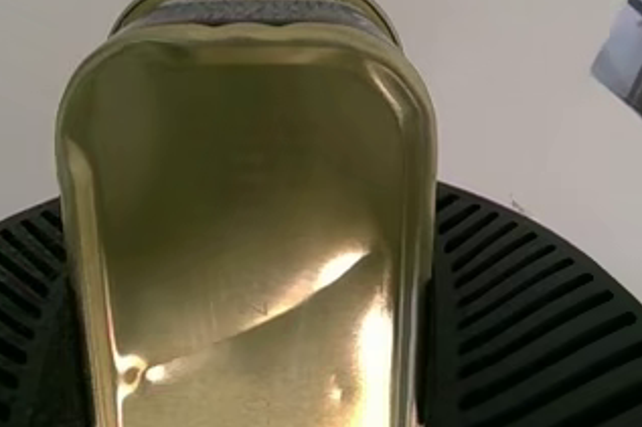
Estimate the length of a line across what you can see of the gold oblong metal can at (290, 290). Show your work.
Real size ~ 4.6 cm
Opposite edges: (80, 298), (424, 286)
Apparent size = sqrt((424 - 80)**2 + (298 - 286)**2) = 344 px
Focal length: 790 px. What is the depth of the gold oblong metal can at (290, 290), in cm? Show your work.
Depth = focal length * real size / apparent size = 790 * 4.6 / 344 = 10.6 cm
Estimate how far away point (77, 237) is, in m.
0.103
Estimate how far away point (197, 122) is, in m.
0.098
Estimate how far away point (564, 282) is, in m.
0.103
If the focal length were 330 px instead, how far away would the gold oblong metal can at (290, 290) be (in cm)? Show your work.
Depth = focal length * real size / apparent size = 330 * 4.6 / 344 = 4.4 cm
